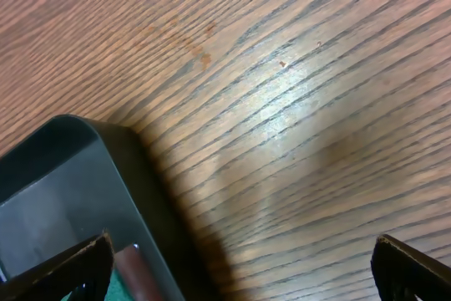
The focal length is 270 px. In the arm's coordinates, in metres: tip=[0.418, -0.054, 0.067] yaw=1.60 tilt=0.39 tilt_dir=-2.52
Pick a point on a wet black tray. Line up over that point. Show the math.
Wet black tray: at (72, 186)
Spot straight below the gripper: (268, 193)
Offset right in the image ~ -0.147 m
Offset up in the image ~ -0.006 m (measured in the arm's xy plane; from this camera angle, the point appears above the landing spot)
Image right, in the arm's axes = (cos(yaw), sin(yaw)) = (cos(1.60), sin(1.60)) = (-0.029, 1.000)
Image up, in the arm's axes = (-sin(yaw), cos(yaw)) = (-1.000, -0.029)
Move = offset right * image right + offset up * image up = -0.147 * (-0.029, 1.000) + (-0.006) * (-1.000, -0.029) = (0.010, -0.147) m
New position = tip + move = (0.418, -0.054) + (0.010, -0.147) = (0.428, -0.201) m
Distance to move = sqrt(0.010**2 + (-0.147)**2) = 0.147 m
Lined up before the move (within 0.02 m)? 0.147 >= 0.02, so no
